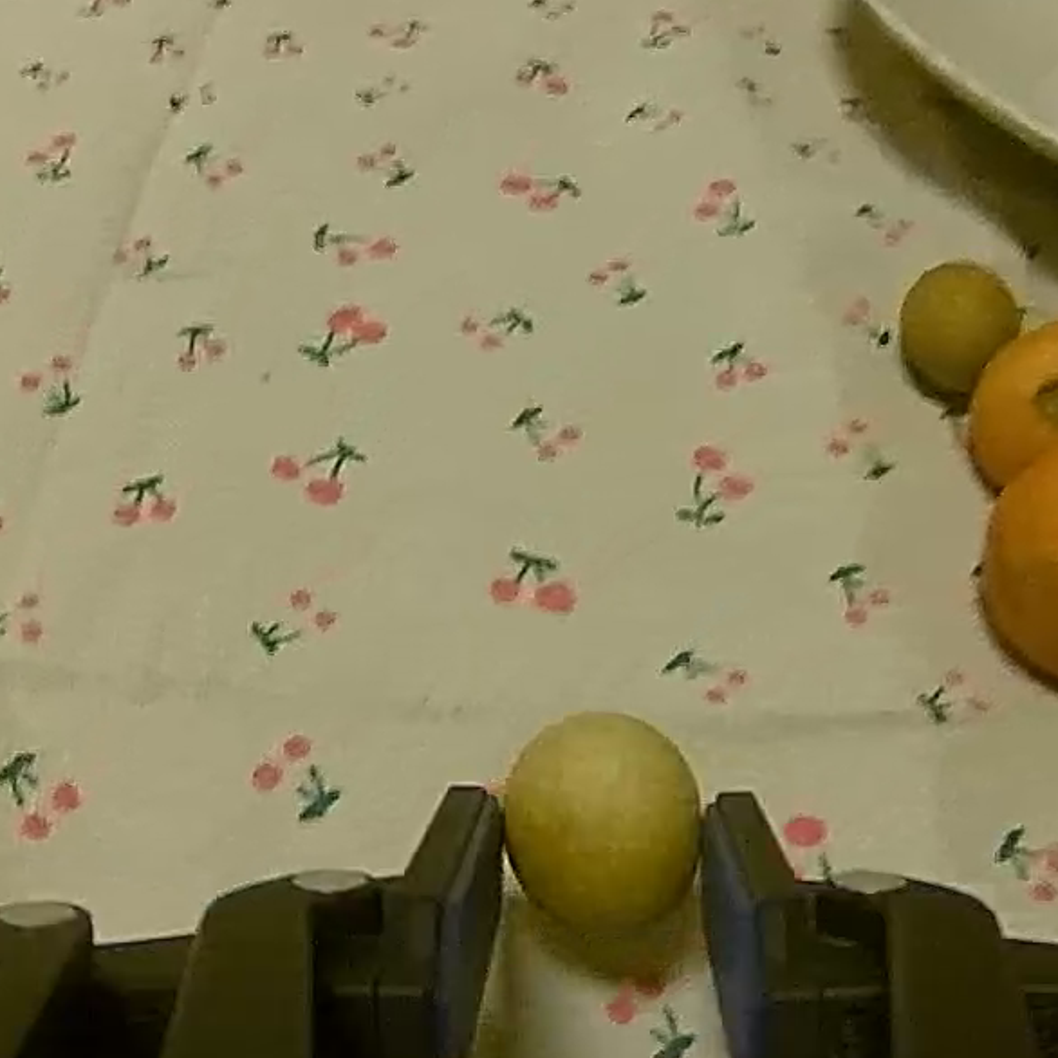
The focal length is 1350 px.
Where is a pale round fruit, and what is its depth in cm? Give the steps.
Location: (596, 804)
Opposite edges: (601, 714), (601, 932)
Apparent size = 932 - 714 = 218 px
Real size ≈ 2.5 cm
Depth = focal length × real size / apparent size = 1350 × 2.5 / 218 = 15.5 cm
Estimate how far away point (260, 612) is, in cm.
20.8
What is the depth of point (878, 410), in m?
0.258
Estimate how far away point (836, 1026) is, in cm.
10.3
